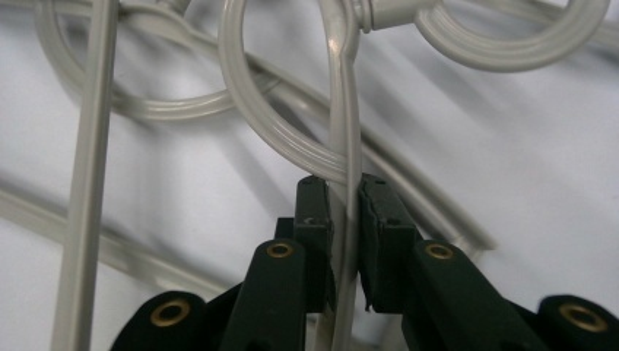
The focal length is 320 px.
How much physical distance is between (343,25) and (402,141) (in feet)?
0.203

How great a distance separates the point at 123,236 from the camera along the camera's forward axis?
5.11 inches

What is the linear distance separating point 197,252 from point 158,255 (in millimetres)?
16

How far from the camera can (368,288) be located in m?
0.080

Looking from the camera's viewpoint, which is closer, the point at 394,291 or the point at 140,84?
the point at 394,291

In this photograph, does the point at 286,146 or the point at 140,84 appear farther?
the point at 140,84

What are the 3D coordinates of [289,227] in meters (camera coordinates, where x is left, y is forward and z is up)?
(0.005, 0.084, -0.013)

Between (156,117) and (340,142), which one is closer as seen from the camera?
(340,142)

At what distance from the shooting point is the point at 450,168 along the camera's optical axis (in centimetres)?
13.6

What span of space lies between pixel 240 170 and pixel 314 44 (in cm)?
7.3

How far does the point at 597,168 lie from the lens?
0.135m

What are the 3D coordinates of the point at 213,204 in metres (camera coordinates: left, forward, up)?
(0.040, 0.134, -0.012)

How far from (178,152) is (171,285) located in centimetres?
5.6

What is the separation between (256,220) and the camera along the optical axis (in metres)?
0.131

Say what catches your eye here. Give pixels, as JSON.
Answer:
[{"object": "grey hanger", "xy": [343, 110]}]

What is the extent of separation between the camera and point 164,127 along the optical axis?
144mm

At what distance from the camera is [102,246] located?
126mm

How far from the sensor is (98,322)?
0.385 feet
